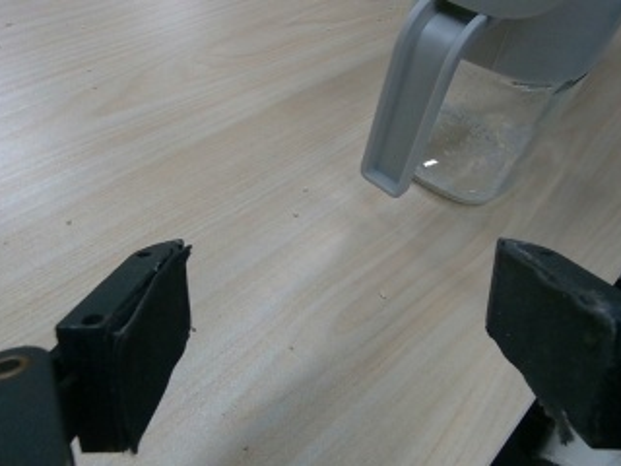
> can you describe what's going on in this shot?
a gripper with two dark, worn-looking fingers is open over a light wood-grain surface. near the top right there's a clear container with a grey handle and grey top, partly cut off by the edge of the photo. small dark specks are scattered over the surface.
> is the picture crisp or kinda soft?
a bit soft and grainy
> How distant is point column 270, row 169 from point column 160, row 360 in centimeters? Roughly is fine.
14 centimetres.
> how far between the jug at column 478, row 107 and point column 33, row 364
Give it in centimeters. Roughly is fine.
20 centimetres.
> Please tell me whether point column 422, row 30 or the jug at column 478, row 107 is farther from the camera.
The jug at column 478, row 107.
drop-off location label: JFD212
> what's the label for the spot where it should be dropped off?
the drop-off location label is JFD212.
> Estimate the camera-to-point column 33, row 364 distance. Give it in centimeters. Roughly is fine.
6 centimetres.
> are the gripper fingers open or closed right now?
open, nothing between them
